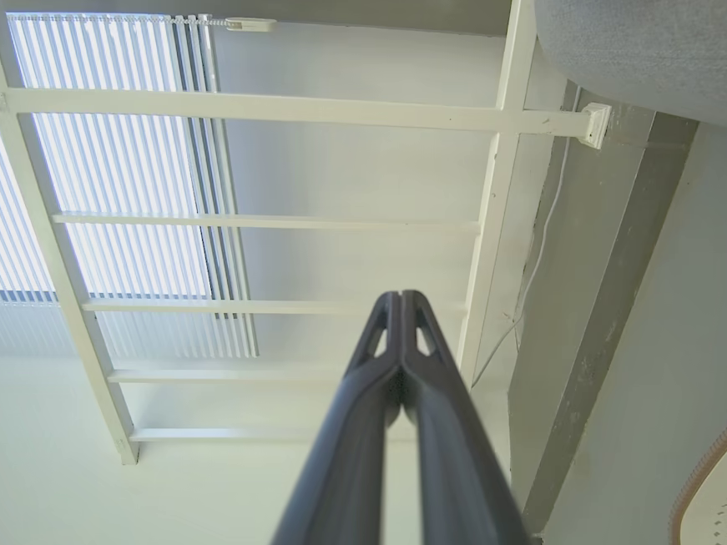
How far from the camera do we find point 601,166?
0.626m

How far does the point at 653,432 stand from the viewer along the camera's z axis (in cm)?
60.9

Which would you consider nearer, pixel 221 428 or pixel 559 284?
pixel 559 284

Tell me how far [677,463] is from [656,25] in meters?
0.630

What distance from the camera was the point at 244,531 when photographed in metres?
0.968

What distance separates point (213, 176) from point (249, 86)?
194mm

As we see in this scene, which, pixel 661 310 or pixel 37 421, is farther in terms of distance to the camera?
pixel 37 421

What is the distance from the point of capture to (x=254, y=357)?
3.469ft

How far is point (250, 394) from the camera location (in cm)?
109.4

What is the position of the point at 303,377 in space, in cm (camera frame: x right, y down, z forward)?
(-15.7, 27.7, 109.3)

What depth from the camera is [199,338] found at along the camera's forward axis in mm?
1014

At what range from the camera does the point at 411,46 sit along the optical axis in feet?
2.272

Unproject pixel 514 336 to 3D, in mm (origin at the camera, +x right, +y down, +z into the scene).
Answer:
(361, 153, 958)

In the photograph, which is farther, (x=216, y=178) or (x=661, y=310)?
(x=216, y=178)

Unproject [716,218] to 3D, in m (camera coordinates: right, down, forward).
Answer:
(0.458, -0.071, 0.494)

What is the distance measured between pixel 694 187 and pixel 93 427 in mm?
1339

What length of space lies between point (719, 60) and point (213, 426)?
1161 millimetres

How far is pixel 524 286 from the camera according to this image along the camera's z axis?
0.899 m

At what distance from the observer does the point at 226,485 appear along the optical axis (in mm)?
1007

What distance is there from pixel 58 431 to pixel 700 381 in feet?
4.397

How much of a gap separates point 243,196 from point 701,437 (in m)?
0.857
